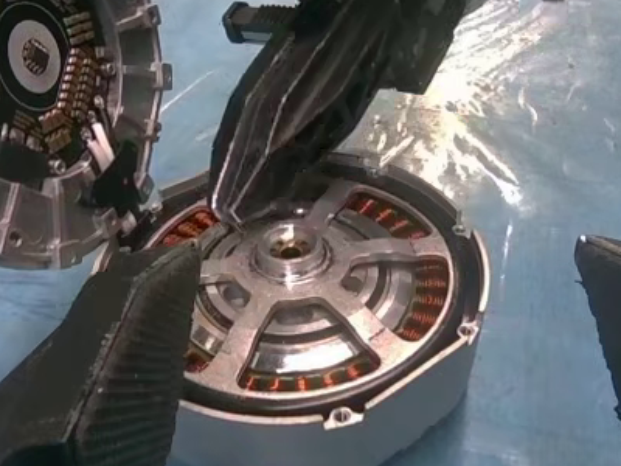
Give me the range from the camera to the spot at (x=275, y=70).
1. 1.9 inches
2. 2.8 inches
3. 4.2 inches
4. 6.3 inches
4

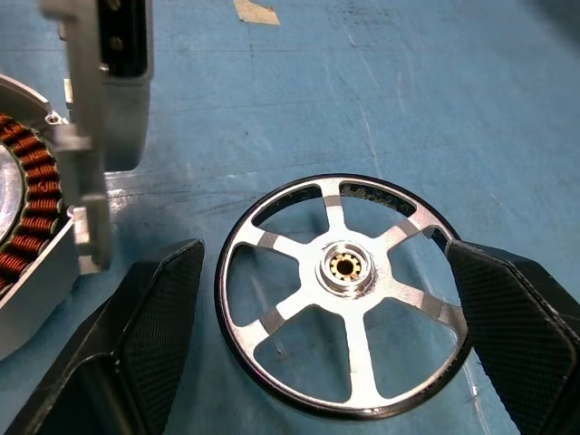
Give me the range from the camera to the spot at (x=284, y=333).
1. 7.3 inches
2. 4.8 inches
2

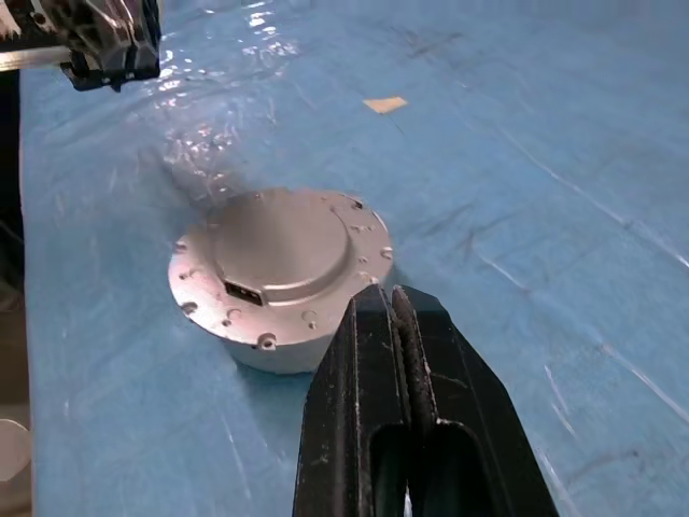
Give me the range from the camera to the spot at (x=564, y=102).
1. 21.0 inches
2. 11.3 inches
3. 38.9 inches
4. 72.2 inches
2

